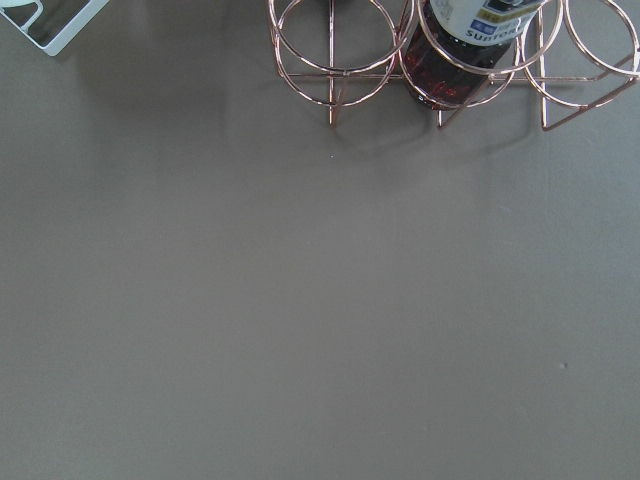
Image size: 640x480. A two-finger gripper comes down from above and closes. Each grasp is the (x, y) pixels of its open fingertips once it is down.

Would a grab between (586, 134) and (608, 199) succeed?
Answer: No

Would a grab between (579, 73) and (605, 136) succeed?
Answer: Yes

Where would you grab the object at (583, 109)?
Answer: [[580, 91], [597, 123]]

